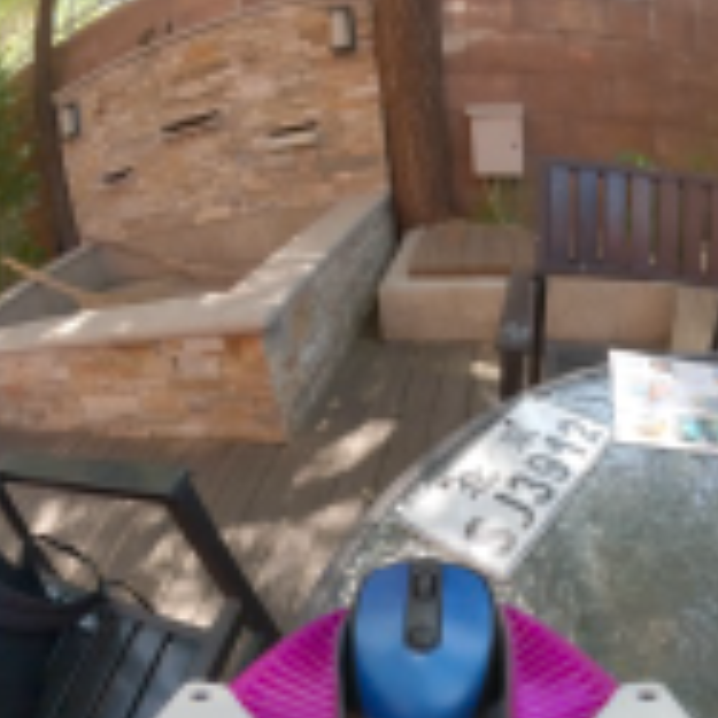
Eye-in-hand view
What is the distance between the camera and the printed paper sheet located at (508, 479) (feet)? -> 1.1 feet
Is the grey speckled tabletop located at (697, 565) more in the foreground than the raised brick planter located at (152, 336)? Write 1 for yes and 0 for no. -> 1
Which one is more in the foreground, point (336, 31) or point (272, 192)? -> point (336, 31)
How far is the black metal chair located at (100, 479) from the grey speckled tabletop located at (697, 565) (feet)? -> 2.1 feet
